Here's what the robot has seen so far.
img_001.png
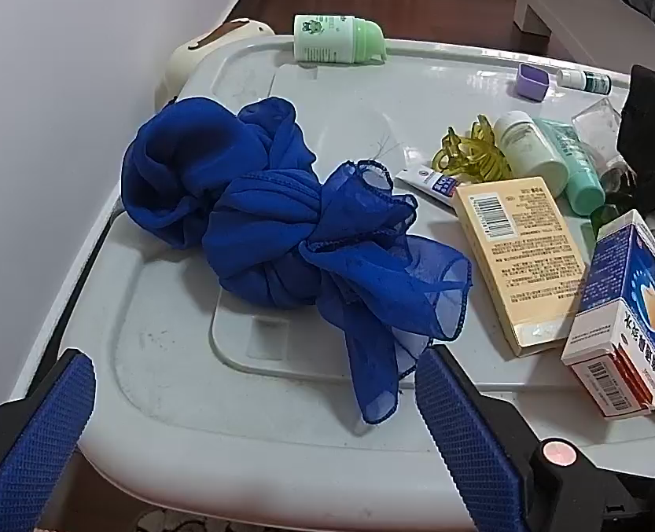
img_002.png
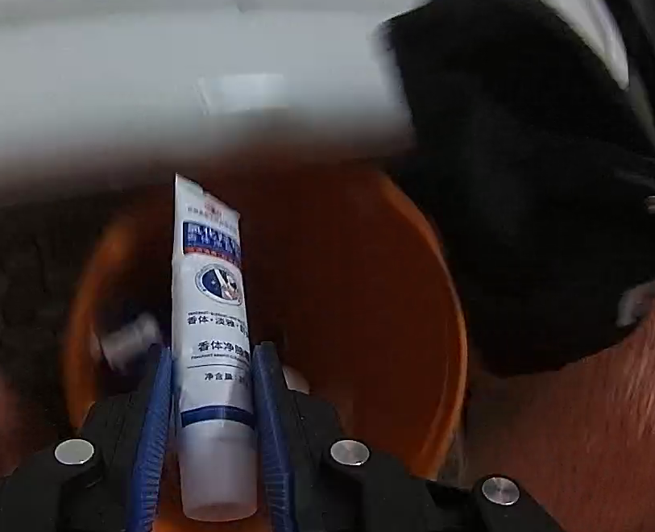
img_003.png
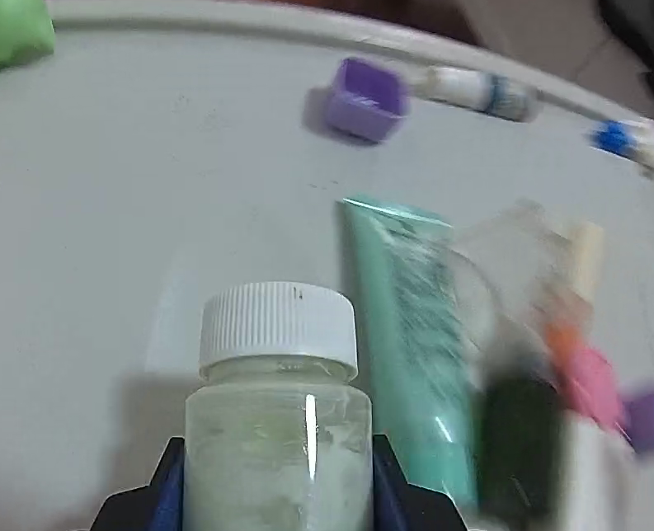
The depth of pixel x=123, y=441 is 0.132 m.
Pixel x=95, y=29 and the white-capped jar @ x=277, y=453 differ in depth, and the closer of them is the white-capped jar @ x=277, y=453.
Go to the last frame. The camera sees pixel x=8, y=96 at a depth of 0.180 m.
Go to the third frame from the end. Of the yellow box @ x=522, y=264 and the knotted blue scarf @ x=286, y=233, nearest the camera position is the knotted blue scarf.
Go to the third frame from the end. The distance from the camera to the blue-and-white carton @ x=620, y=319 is 0.196 m.
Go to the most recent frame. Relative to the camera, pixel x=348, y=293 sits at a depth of 0.182 m.
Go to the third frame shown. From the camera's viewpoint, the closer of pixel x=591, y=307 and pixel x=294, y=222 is pixel x=294, y=222.
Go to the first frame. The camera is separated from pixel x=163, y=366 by 0.229 m.
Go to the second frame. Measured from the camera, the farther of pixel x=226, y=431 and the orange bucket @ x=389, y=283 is the orange bucket @ x=389, y=283.
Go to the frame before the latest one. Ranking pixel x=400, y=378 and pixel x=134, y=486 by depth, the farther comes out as pixel x=400, y=378.
